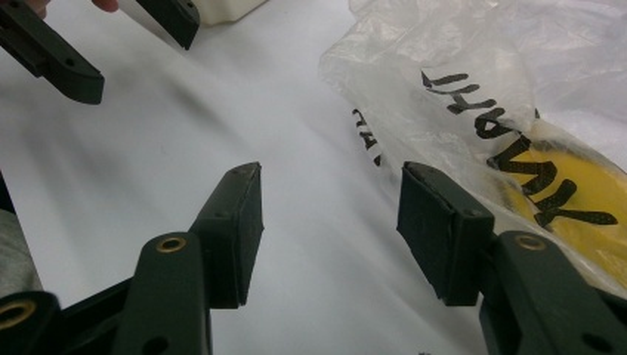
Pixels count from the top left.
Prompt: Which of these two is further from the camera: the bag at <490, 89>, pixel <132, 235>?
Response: pixel <132, 235>

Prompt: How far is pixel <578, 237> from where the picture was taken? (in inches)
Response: 4.3 in

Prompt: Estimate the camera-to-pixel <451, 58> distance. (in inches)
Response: 6.6 in

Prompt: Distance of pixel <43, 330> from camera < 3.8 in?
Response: yes

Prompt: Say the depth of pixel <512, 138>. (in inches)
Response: 5.5 in

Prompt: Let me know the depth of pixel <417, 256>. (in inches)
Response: 3.6 in

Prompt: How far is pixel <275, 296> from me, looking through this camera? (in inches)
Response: 5.8 in

